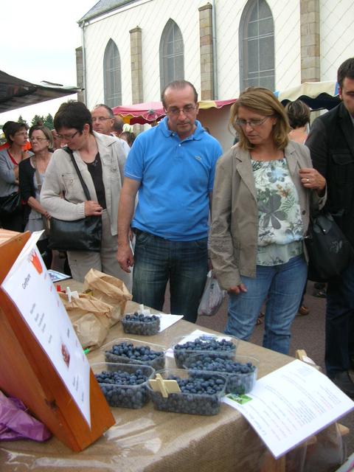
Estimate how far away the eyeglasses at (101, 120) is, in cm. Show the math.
Endpoints: (92, 120), (112, 118)
Physical span ≈ 15.5 cm
Span in the image = √((112 − 92)² + (120 − 118)²) = 20 px
Focal length ≈ 480 px
Depth = focal length × physical span ÷ span in the image = 480 × 15.5 ÷ 20 = 372.0 cm
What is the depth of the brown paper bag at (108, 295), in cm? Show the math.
Endpoints: (87, 273), (123, 313)
Physical span ≈ 19.0 cm
Span in the image = √((123 − 87)² + (313 − 273)²) = 54 px
Depth = focal length × physical span ÷ span in the image = 480 × 19.0 ÷ 54 = 168.9 cm
